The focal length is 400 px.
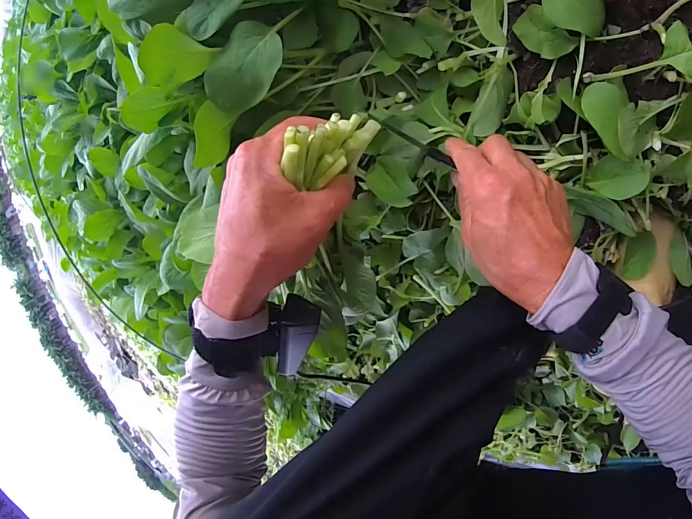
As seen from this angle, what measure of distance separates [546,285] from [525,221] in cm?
4.8

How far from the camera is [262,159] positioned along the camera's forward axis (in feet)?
0.822

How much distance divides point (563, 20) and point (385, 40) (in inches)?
7.42

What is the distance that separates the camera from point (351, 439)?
23.2 cm

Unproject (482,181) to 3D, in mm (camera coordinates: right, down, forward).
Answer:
(96, -55, 265)

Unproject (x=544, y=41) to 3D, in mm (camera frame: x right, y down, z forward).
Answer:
(164, -187, 269)

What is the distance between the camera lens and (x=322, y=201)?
0.269 meters

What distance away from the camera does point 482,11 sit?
255 millimetres

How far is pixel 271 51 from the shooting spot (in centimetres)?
30.1

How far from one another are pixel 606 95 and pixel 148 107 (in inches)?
16.66

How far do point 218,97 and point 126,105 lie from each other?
3.74 inches

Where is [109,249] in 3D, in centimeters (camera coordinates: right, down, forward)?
(-43.6, -0.6, 63.1)

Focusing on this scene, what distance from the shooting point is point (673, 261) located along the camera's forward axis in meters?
0.343

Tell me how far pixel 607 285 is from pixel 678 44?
193mm

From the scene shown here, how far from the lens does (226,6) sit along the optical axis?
283 millimetres

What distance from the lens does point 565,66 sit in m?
0.285

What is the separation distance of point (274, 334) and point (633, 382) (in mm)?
274

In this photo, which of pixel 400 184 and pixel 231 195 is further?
pixel 400 184

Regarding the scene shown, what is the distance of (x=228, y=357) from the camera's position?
279 millimetres
